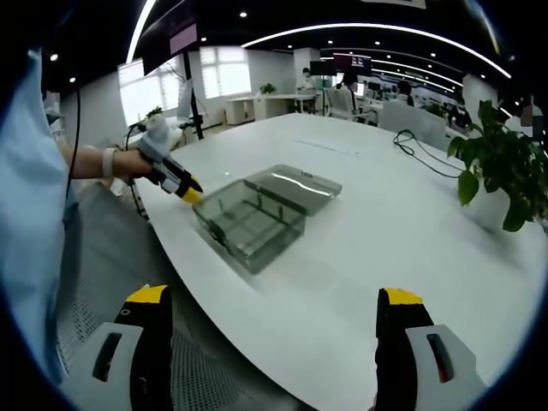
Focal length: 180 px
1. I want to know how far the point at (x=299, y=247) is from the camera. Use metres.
0.265m
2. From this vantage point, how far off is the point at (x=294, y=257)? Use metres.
0.251m
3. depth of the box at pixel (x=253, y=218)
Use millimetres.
321mm
